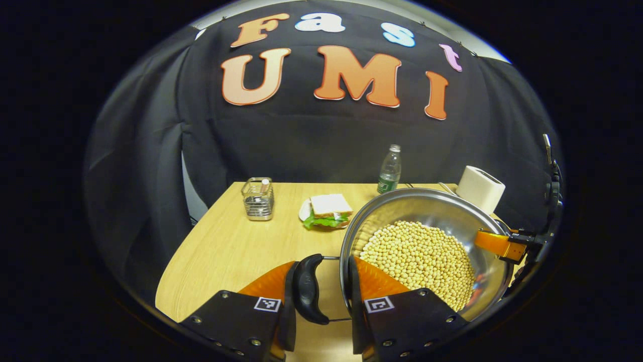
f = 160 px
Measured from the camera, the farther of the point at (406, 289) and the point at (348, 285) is the point at (348, 285).
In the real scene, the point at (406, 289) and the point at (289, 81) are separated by 0.724 metres, point to point.
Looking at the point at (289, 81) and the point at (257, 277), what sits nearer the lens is the point at (257, 277).
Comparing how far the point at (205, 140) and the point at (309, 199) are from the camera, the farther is the point at (205, 140).
